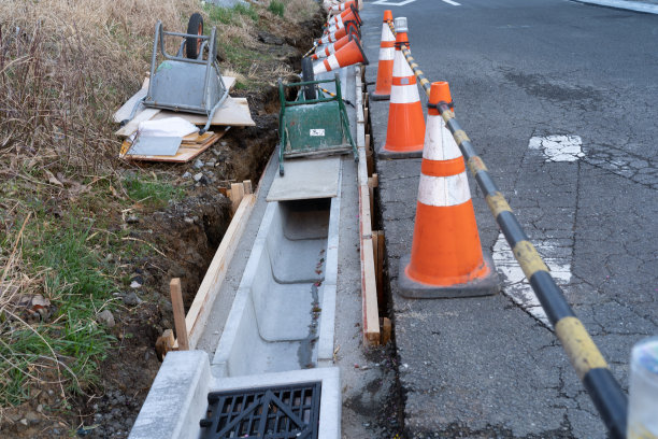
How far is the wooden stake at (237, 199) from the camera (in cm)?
607.0
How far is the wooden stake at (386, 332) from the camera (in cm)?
348.4
